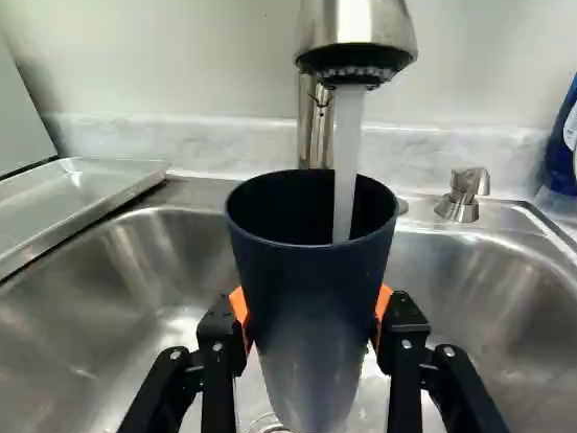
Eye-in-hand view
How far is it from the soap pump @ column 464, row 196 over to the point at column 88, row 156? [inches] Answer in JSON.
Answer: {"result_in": 25.8}
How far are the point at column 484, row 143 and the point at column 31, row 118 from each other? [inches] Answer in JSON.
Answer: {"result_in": 28.5}
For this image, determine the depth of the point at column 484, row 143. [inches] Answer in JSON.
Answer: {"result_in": 13.8}
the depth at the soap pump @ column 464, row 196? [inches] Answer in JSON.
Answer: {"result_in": 11.8}
